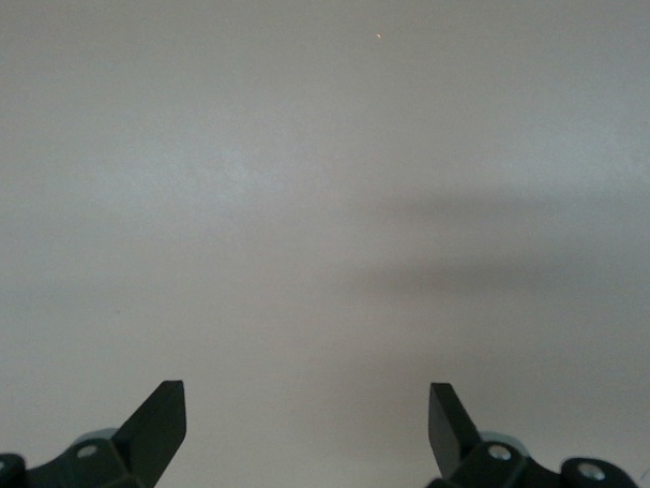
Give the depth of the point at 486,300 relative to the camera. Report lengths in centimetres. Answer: Approximately 53.0 cm.
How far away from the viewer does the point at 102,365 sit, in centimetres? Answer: Approximately 57.9 cm.
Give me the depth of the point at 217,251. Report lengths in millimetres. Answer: Approximately 544 mm.
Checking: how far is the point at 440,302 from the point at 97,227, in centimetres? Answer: Approximately 46.0 cm.
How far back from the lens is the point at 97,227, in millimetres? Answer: Approximately 550 mm.
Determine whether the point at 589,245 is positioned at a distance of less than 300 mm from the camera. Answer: No.
